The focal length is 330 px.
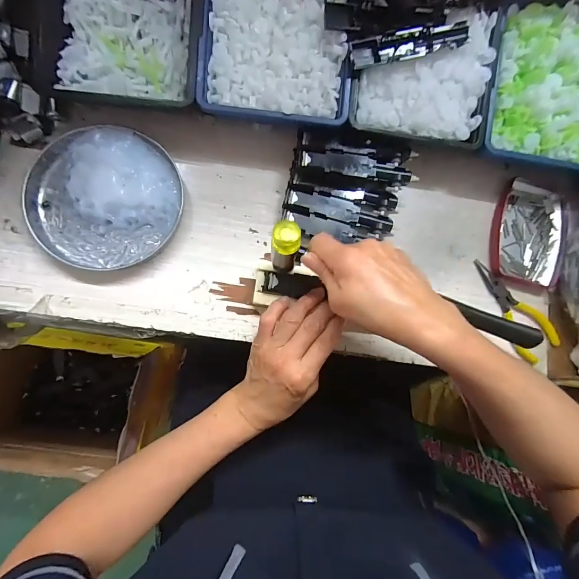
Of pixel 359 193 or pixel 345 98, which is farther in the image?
pixel 359 193

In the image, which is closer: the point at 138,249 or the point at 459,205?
the point at 138,249

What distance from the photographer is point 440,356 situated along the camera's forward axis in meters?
0.229

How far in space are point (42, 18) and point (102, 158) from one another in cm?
12.8

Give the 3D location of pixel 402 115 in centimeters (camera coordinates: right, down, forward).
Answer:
(11.4, -17.6, 33.2)

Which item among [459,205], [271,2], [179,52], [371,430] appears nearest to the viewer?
[271,2]

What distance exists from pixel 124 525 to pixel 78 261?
240 mm

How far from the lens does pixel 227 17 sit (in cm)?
30.7

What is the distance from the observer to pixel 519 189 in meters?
0.401

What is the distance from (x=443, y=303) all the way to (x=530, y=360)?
219mm

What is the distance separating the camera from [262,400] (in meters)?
0.292

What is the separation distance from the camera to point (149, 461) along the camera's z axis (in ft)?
0.945

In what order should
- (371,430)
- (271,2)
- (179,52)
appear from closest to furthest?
1. (271,2)
2. (179,52)
3. (371,430)

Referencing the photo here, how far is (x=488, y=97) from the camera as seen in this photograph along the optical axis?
0.335 m

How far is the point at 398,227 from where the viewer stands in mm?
377

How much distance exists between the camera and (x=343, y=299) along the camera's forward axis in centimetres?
24.1

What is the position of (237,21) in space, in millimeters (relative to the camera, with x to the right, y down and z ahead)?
(-48, -251, 308)

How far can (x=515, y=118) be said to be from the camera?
0.348 m

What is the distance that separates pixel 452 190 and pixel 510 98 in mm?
102

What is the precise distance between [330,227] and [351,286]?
12.5cm

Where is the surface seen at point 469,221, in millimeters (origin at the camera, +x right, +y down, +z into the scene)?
(211, -79, 385)

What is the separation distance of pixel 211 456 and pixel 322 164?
11.67 inches

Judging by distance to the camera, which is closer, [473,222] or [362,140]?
[362,140]
